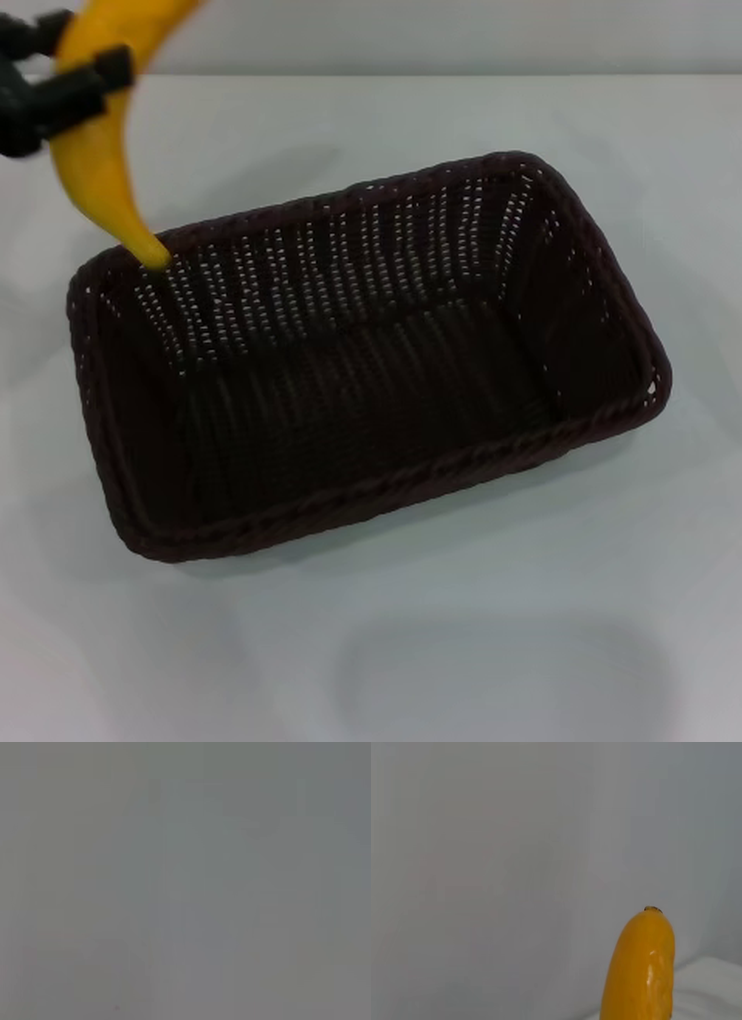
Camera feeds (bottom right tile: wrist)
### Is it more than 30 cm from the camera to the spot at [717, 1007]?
yep

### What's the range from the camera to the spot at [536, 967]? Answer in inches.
Close to 18.1 in.

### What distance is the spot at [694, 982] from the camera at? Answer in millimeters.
Estimated at 754 mm.

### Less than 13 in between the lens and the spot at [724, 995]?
nope

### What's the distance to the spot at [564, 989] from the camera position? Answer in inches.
I'd say 20.8 in.

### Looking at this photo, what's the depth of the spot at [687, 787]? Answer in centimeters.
56.2 cm from the camera.

